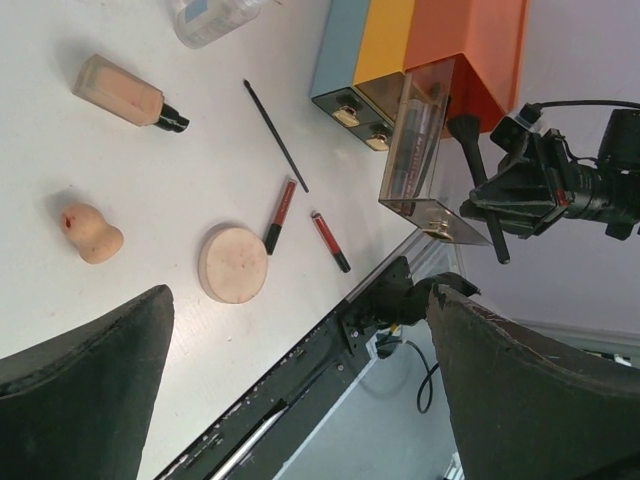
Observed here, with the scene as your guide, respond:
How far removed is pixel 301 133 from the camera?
57.9 centimetres

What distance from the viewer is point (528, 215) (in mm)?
430

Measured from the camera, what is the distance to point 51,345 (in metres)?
0.090

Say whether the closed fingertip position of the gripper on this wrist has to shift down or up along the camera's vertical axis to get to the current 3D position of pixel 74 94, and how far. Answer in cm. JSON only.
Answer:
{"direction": "up", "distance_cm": 14.6}

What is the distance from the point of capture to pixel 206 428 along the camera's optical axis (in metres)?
0.468

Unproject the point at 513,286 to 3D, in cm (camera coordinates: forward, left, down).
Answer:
(90.0, -39.9, 9.6)

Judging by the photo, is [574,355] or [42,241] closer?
[574,355]

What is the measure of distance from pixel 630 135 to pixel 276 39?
41.2 cm

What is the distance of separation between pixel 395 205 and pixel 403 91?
0.134 m

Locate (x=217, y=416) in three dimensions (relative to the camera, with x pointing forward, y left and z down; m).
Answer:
(0.480, 0.116, 0.200)

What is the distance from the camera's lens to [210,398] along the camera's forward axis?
472 mm

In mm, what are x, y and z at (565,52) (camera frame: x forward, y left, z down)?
(658, -370, -283)

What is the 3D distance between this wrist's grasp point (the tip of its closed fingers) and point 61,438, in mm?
85

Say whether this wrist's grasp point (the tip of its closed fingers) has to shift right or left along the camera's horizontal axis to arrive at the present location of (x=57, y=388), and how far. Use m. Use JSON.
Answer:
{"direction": "left", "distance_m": 0.041}

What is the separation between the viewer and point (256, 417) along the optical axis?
519mm

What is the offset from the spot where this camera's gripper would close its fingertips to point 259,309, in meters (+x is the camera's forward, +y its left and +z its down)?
(0.375, 0.068, 0.067)

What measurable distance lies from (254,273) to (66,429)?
42.4 centimetres

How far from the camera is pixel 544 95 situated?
0.701 m

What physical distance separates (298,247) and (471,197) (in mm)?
237

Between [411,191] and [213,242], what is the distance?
0.220 m

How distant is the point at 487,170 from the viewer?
23.04 inches

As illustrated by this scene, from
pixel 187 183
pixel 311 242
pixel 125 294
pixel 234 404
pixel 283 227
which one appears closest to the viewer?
pixel 125 294

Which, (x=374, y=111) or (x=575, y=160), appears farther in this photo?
(x=374, y=111)

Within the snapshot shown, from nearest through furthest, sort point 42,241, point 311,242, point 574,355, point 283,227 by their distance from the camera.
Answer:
point 574,355
point 42,241
point 283,227
point 311,242

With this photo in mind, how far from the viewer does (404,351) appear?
769 mm

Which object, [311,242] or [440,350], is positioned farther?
[311,242]

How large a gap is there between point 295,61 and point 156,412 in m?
0.456
